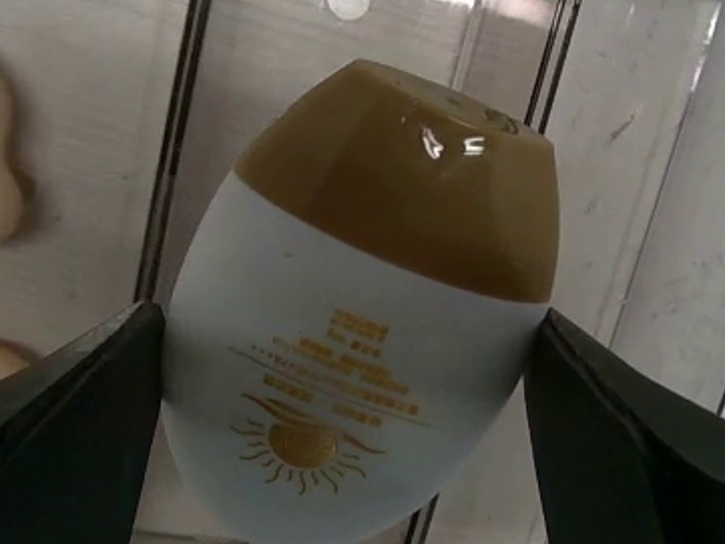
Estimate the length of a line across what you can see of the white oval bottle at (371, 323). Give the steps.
Real size ≈ 5.7 cm
Endpoints: (190, 252), (515, 381)
Size in the image = sqrt((515 - 190)^2 + (381 - 252)^2) = 350 px
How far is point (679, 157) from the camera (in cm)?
26.2
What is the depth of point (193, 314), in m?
0.127
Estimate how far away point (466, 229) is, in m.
0.113
